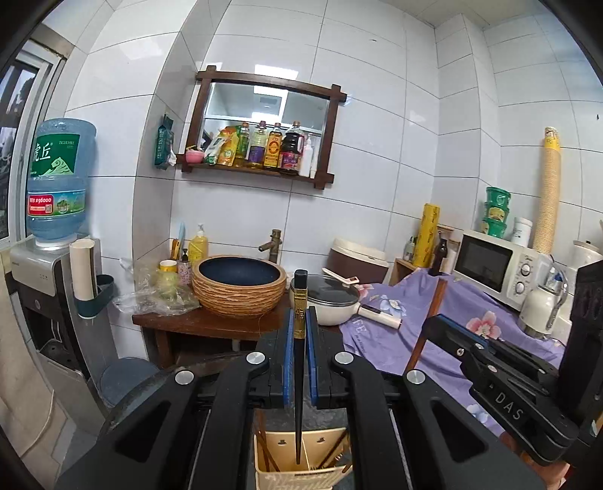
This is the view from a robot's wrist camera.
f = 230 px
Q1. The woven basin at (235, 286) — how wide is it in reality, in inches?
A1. 13.5 inches

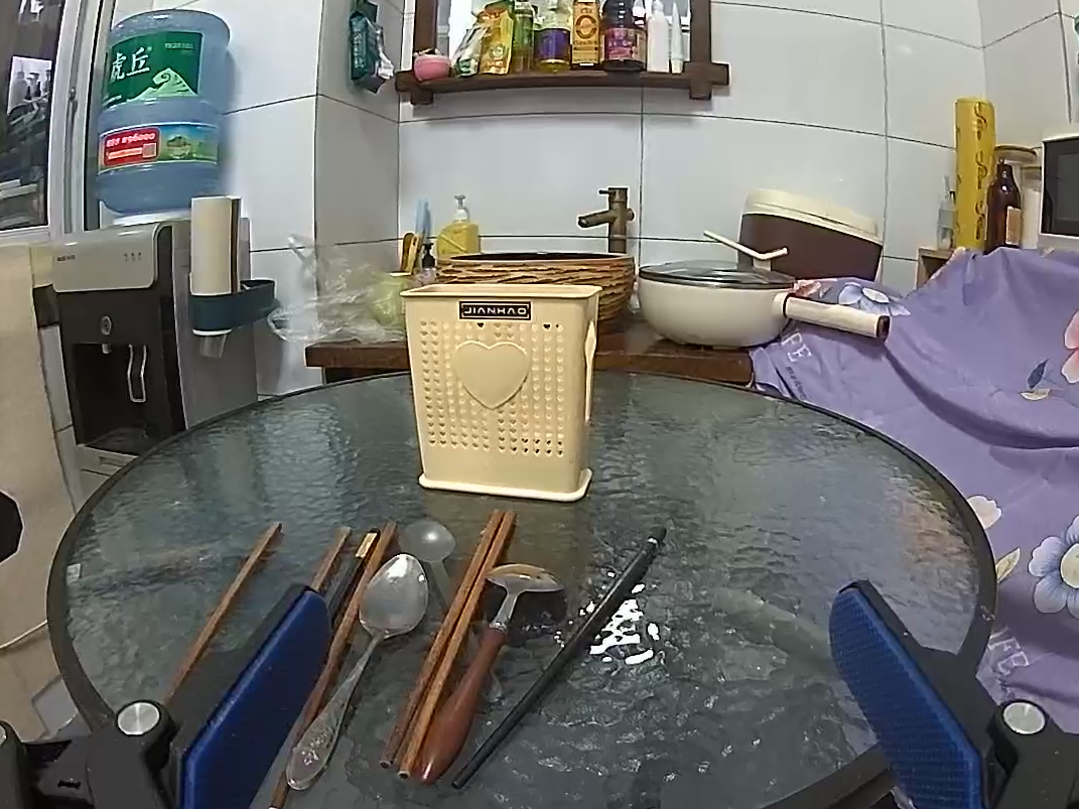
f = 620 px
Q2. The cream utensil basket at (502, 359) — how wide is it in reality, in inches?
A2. 5.4 inches

